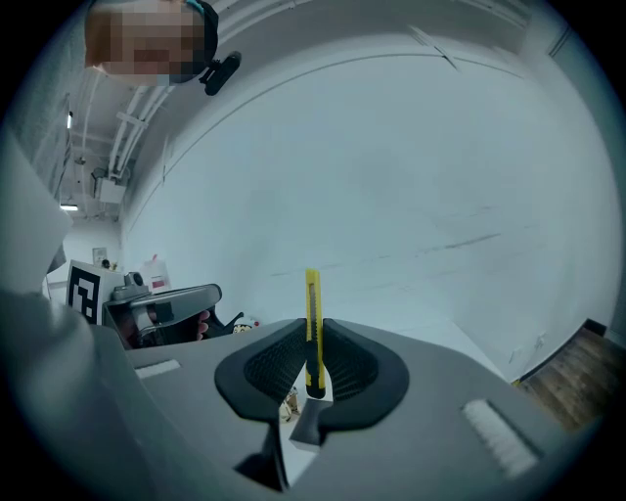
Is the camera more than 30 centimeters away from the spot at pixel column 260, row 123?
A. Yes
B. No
A
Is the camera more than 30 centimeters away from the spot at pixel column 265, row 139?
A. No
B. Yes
B
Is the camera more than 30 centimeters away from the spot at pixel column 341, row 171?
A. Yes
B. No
A
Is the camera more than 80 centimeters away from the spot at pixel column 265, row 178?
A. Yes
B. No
B
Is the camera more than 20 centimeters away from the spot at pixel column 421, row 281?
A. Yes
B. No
A
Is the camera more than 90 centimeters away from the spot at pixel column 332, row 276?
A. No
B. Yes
A
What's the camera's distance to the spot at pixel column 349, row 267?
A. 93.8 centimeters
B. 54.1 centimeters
B
